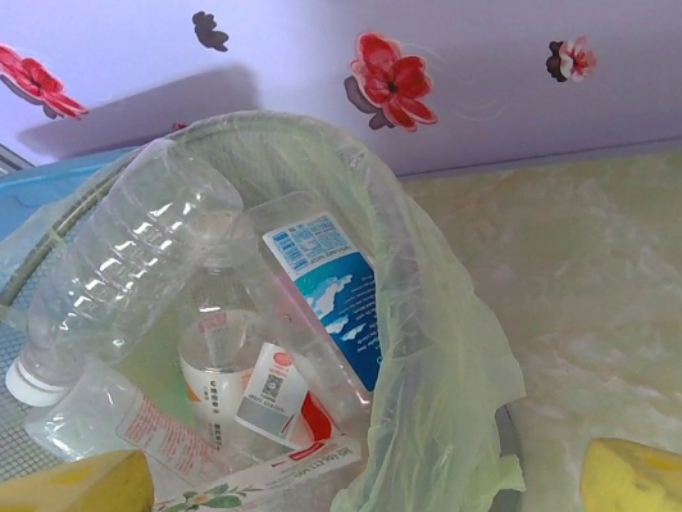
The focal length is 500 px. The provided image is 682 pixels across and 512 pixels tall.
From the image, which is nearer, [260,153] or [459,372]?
[459,372]

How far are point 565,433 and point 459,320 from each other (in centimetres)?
26.4

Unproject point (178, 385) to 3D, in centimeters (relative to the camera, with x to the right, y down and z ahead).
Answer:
(-10.4, 8.4, 32.2)

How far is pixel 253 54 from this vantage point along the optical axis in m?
0.48

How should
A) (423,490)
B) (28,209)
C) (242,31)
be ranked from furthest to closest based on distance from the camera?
(28,209)
(242,31)
(423,490)

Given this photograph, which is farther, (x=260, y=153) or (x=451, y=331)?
(x=260, y=153)

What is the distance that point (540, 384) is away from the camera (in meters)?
0.39

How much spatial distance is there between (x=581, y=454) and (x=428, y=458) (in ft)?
0.91

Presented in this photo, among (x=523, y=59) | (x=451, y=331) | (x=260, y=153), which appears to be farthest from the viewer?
(x=523, y=59)

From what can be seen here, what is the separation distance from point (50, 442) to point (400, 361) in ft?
0.73

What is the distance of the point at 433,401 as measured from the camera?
5.48 inches

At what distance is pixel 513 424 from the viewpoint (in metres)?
0.38

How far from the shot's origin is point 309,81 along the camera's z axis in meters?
0.50

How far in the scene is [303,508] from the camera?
19.7 centimetres

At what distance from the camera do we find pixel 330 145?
0.20 metres

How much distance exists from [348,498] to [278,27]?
16.37 inches

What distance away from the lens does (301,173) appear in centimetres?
24.7

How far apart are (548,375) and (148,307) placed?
0.990ft

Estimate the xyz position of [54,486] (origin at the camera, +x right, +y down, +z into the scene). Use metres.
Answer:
(-0.044, 0.035, 0.076)

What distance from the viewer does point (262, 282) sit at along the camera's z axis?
250mm

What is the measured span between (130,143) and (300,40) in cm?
31.8

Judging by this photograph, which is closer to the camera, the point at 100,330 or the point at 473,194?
the point at 100,330

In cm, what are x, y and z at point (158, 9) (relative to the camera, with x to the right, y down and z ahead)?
(-16.5, -22.3, 46.1)
